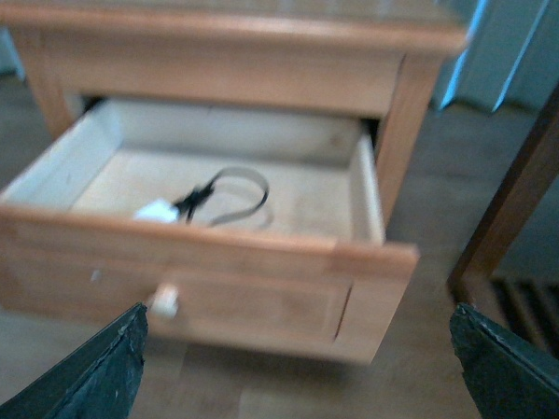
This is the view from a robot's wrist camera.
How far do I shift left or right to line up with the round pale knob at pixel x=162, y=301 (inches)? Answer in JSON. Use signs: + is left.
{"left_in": 3.4}
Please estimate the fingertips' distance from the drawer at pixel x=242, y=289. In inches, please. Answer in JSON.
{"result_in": 7.6}
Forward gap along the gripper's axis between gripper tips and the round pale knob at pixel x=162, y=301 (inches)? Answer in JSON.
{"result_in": 5.9}
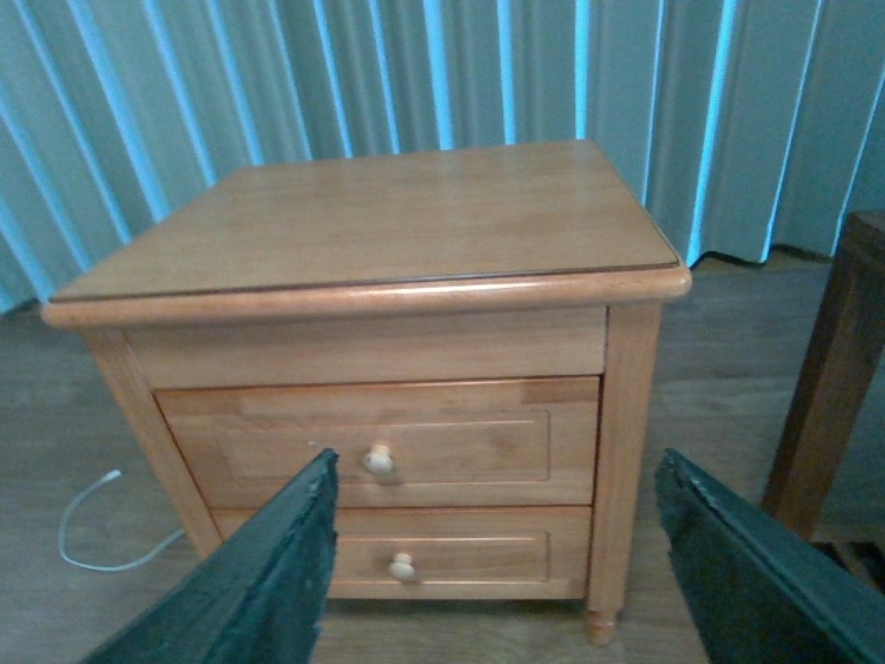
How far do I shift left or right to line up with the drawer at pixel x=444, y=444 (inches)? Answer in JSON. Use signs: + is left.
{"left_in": 0.3}
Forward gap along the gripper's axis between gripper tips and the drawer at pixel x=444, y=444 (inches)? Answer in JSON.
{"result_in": 11.3}
